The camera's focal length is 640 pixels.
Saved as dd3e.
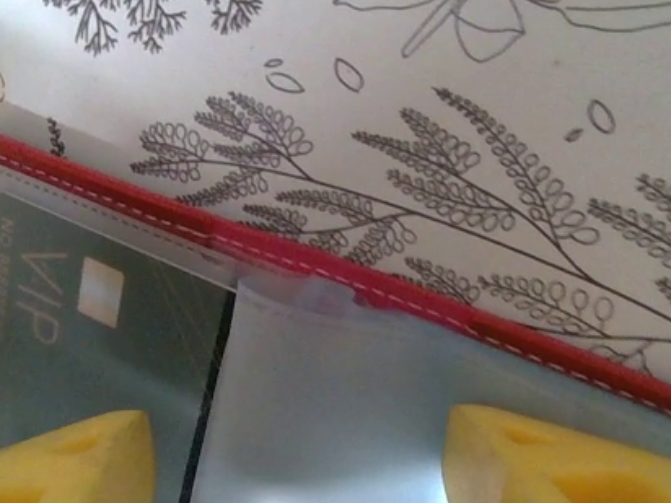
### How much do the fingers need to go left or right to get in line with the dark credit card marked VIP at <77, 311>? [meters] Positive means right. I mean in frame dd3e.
-0.043

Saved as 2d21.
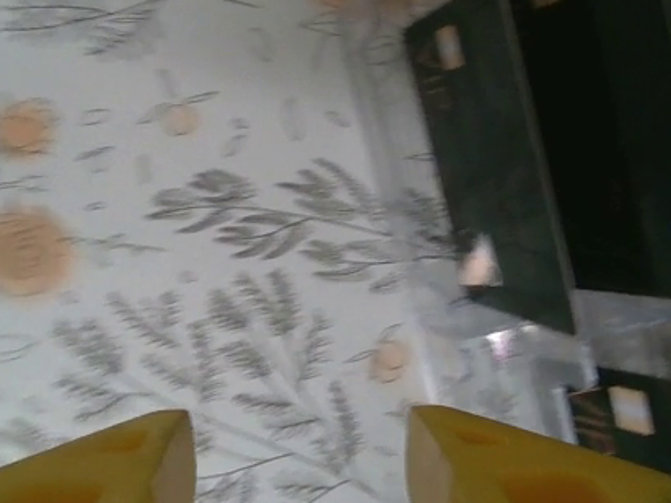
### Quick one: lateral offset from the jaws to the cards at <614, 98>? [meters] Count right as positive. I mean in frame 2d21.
0.068

